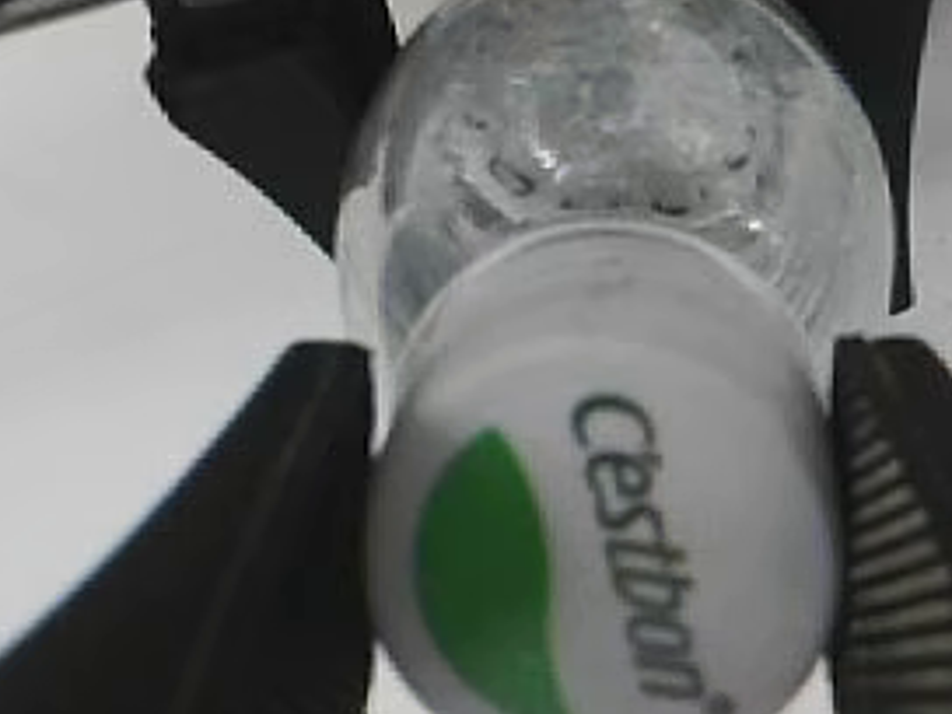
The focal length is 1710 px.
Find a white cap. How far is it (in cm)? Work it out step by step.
Pixel: (603, 533)
Endpoints: (372, 502), (834, 502)
Span in the image = 834 - 372 = 462 px
Actual span ~ 2.9 cm
Distance = focal length * actual span / span in the image = 1710 * 2.9 / 462 = 10.7 cm
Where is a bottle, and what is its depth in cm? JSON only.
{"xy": [666, 593], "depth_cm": 10.5}
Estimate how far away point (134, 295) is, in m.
0.299
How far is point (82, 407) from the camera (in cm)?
30.3
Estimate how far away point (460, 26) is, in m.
0.173
